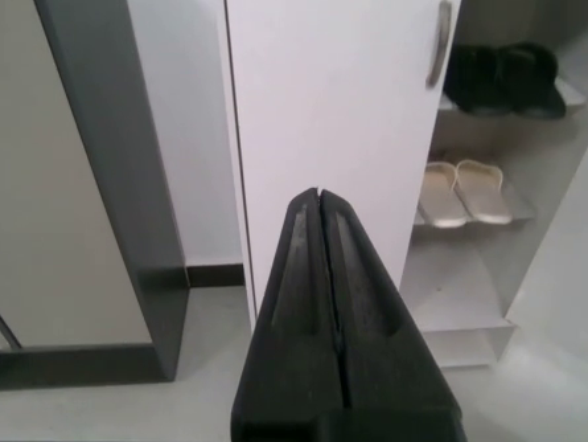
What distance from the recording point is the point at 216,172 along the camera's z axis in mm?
959

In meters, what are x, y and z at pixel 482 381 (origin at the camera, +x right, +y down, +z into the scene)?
(0.418, 0.356, 0.963)

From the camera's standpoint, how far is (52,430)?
0.866 meters

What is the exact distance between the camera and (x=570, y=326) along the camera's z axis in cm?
81.0

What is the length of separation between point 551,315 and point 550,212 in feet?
0.695

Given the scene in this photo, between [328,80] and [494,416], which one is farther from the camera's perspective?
[494,416]

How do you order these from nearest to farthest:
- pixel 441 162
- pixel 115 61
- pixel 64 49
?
pixel 64 49, pixel 115 61, pixel 441 162

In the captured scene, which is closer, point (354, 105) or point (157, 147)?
point (354, 105)

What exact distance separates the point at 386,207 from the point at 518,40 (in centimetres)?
44.8

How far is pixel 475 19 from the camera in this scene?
793 mm

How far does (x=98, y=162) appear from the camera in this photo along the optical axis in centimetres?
60.2

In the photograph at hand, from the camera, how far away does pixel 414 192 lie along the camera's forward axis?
0.654 m

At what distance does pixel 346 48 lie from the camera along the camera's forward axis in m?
0.514

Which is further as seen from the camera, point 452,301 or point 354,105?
point 452,301

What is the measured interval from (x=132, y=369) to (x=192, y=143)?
1.688 ft

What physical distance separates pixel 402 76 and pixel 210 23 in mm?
392

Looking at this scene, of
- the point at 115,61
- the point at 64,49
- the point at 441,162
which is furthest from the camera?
the point at 441,162

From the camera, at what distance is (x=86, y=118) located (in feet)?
1.857

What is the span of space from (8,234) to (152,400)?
475 mm

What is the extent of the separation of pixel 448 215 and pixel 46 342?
2.611ft

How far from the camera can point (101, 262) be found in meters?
0.707

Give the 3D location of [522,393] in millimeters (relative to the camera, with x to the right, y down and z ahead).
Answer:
(496, 375, 944)

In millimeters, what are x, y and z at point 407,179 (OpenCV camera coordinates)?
(166, -61, 639)
